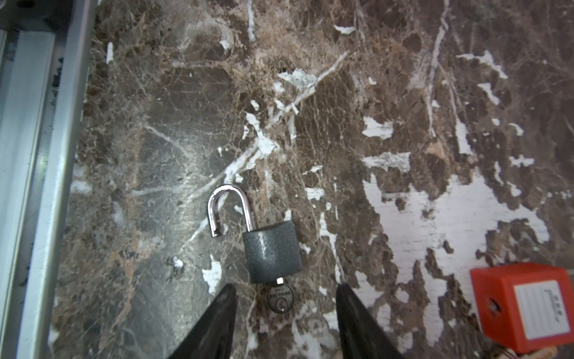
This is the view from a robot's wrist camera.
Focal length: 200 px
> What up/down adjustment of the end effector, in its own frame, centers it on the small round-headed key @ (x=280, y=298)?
down: 0.029 m
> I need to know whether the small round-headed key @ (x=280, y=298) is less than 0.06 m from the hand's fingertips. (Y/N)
Y
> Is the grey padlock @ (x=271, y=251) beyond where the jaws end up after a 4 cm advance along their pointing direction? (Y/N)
N
